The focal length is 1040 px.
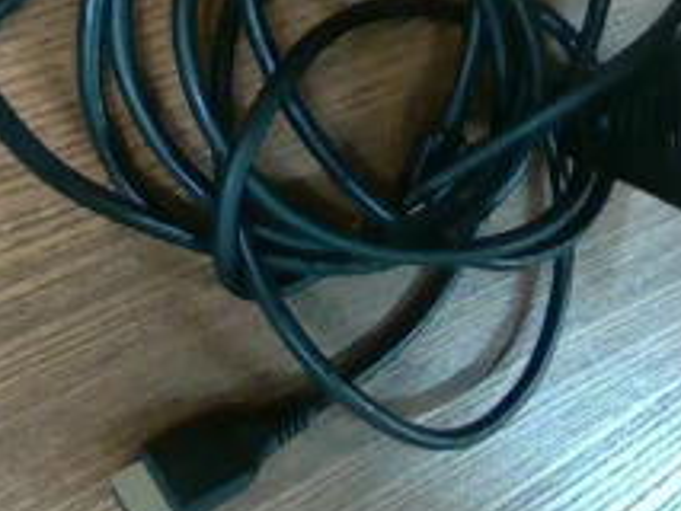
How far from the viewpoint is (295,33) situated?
0.259 metres

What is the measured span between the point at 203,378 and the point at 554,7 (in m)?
0.147

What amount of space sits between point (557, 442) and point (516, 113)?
10.2 centimetres

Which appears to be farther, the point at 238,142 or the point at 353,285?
the point at 353,285

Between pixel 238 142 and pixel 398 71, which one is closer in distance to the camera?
pixel 238 142

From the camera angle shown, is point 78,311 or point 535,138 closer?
point 78,311

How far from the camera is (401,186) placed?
0.898ft

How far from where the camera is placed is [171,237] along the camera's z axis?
237 millimetres

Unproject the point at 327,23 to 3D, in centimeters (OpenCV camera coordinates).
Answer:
(-0.3, -5.7, 25.4)

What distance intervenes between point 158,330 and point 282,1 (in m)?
0.086

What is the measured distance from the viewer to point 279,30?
25.6 cm

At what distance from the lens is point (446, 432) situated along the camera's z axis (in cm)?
27.3

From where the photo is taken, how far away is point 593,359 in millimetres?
316

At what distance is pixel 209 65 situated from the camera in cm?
24.8

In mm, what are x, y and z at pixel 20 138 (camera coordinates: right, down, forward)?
(-64, -23, 208)

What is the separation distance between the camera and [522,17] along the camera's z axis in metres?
0.271

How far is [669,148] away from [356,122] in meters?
0.079

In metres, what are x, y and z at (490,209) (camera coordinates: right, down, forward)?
(0.040, -0.012, 0.277)

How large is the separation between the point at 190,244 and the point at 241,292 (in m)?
0.017

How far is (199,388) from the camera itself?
252 mm

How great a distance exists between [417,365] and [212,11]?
0.355 feet
